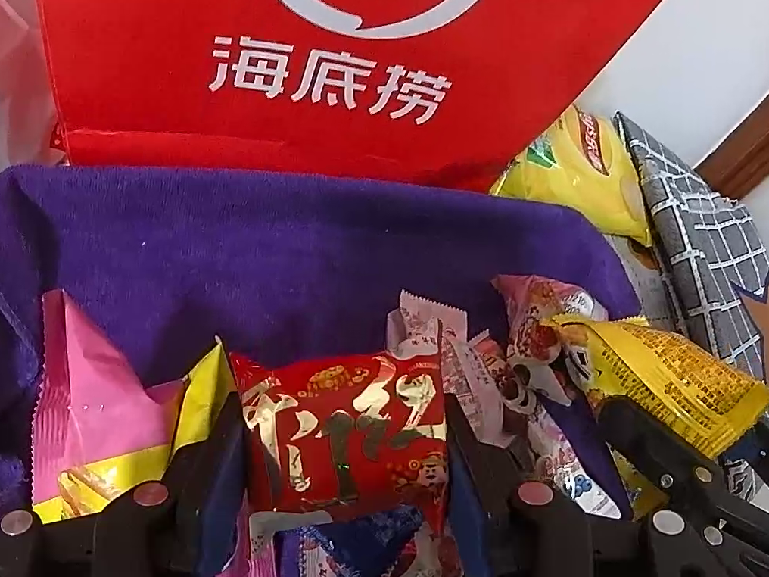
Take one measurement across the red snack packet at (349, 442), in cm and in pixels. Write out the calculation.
Real size ≈ 4.3 cm
Opposite edges: (250, 444), (445, 442)
Size in the image = sqrt((445 - 250)^2 + (444 - 442)^2) = 195 px
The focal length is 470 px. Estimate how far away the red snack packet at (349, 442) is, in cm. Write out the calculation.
Distance from the camera = focal length * real size / size in the image = 470 * 4.3 / 195 = 10.4 cm
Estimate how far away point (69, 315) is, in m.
0.12
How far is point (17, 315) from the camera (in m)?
0.16
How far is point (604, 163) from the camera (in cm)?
30.3
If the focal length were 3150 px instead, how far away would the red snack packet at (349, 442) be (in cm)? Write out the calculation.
Distance from the camera = focal length * real size / size in the image = 3150 * 4.3 / 195 = 69.5 cm
